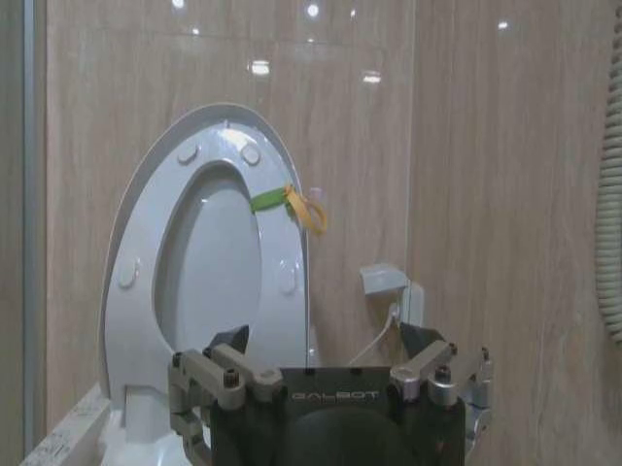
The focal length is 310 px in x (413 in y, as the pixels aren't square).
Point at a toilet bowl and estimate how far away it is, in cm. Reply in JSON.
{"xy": [199, 267], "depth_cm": 65.7}
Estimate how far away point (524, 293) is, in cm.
44.7
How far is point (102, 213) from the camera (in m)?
0.95
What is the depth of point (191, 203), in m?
0.66
